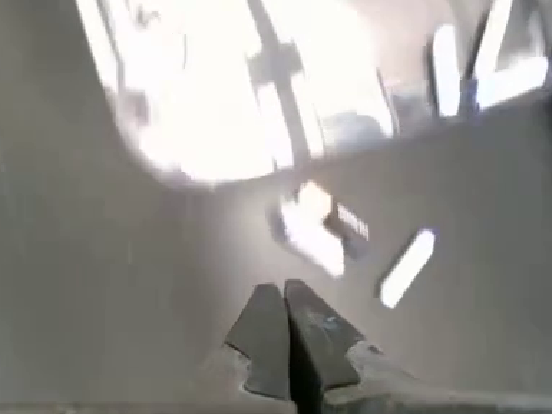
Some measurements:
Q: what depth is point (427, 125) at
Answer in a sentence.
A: The distance from the camera to point (427, 125) is 11.2 in.
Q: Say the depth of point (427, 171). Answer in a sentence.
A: Along the camera's viewing axis, point (427, 171) is 11.1 in out.
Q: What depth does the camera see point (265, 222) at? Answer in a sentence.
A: Point (265, 222) sits 10.4 in from the camera.
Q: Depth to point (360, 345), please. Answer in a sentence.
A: Judging by eye, point (360, 345) is 2.9 in from the camera.
